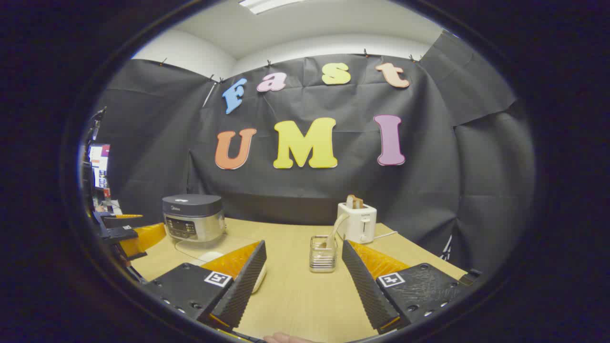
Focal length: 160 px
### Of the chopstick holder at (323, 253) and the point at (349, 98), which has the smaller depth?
The chopstick holder at (323, 253).

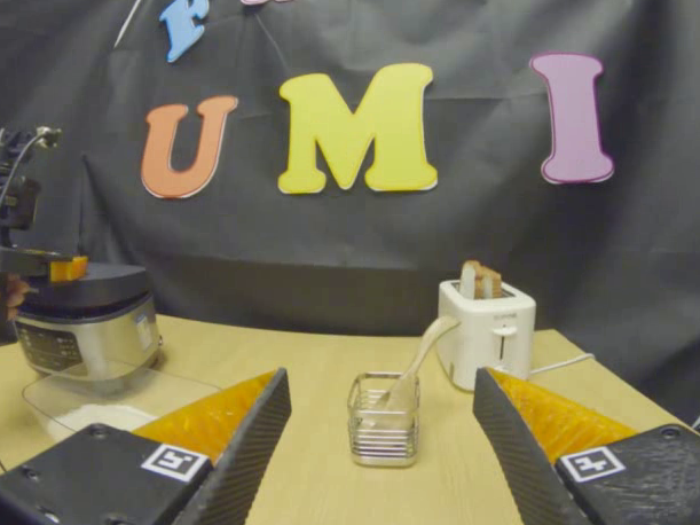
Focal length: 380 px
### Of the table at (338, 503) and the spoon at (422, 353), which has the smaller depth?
The table.

